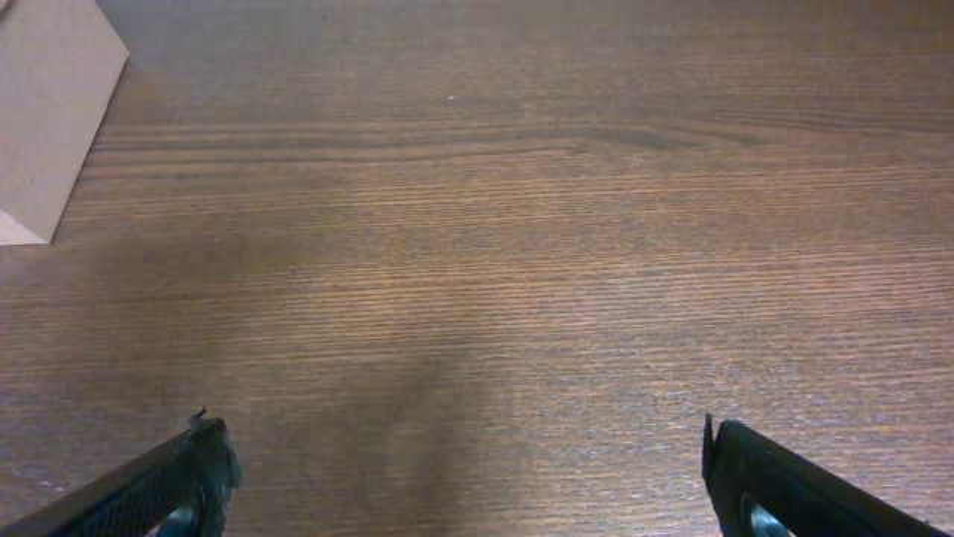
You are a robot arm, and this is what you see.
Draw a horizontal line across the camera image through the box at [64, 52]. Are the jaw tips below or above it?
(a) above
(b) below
(b) below
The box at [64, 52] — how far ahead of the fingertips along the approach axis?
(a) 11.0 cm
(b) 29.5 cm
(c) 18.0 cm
(c) 18.0 cm
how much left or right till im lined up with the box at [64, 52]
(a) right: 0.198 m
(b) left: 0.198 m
(b) left: 0.198 m
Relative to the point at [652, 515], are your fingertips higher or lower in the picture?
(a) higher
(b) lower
(a) higher
